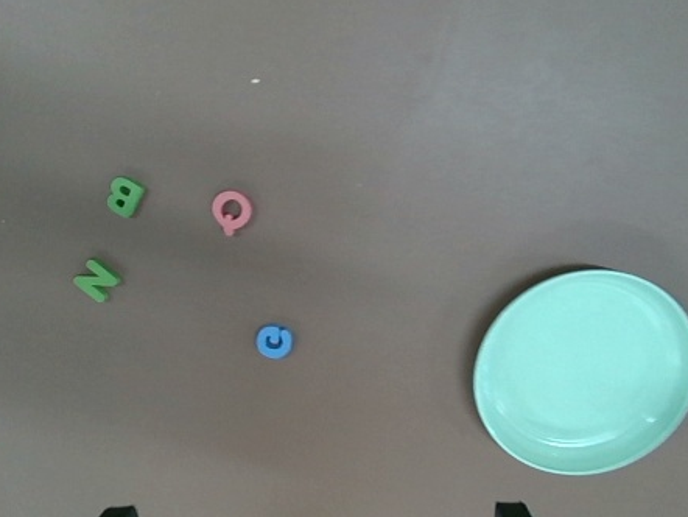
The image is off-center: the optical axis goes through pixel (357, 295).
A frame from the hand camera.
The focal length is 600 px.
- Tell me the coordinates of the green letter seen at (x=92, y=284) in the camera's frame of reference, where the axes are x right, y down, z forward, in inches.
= (-9.3, -0.4, 21.1)
